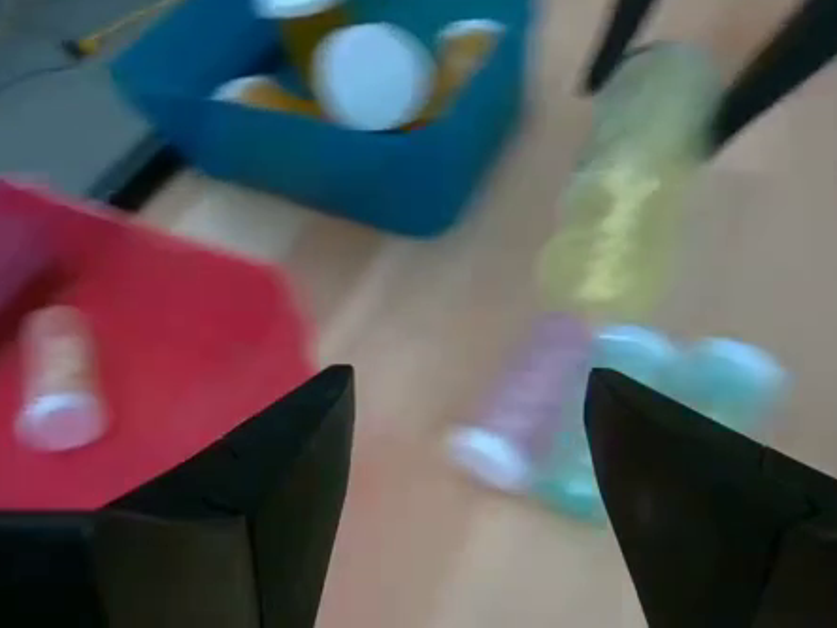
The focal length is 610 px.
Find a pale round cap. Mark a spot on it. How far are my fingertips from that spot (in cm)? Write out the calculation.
Where the fingertips would meet: pixel (472, 402), depth ≈ 11.0 cm
Pale round cap: pixel (376, 68), depth ≈ 27.1 cm
Forward = object depth - fingertip depth = 27.1 - 11.0 = 16.1 cm
Right of the fingertips ≈ -2.8 cm
Down from the fingertips ≈ -12.0 cm
Total distance = sqrt(forward^2 + right^2 + down^2) = sqrt(16.1^2 + (-2.8)^2 + (-12.0)^2) = 20.3 cm
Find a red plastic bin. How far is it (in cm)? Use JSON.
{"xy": [198, 327], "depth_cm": 27.8}
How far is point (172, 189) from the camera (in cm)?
34.6
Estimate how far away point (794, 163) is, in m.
0.272
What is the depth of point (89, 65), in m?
2.256
